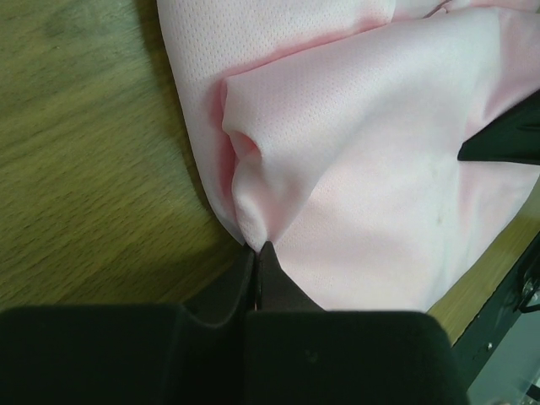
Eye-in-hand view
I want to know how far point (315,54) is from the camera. 5.0 inches.
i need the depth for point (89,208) 4.3 inches.
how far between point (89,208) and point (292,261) 3.5 inches.
